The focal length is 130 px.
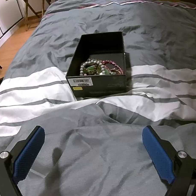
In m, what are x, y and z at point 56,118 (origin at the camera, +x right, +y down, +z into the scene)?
(-0.058, 0.029, 0.176)

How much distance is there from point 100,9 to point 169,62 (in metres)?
0.43

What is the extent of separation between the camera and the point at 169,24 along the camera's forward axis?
45.8 cm

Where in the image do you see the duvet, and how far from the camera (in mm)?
(170,37), 417 mm

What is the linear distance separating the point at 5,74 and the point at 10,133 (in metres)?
0.21

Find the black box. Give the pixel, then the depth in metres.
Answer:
(99,81), 0.252 metres

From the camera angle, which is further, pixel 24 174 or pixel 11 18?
pixel 11 18

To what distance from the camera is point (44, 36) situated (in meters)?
0.41

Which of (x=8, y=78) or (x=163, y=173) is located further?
(x=8, y=78)

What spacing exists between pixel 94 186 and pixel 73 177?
0.070 ft

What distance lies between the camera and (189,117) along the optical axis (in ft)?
0.73

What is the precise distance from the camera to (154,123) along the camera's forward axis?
225mm

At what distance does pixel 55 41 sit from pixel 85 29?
12.1 centimetres

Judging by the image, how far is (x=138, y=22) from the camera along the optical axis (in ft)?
1.43

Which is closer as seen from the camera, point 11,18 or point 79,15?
point 79,15

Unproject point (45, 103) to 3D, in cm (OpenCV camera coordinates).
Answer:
(-11.2, 1.1, 26.7)

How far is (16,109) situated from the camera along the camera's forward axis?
26.6 cm

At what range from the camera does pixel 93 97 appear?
290 mm

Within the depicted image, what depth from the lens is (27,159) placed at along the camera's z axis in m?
0.07
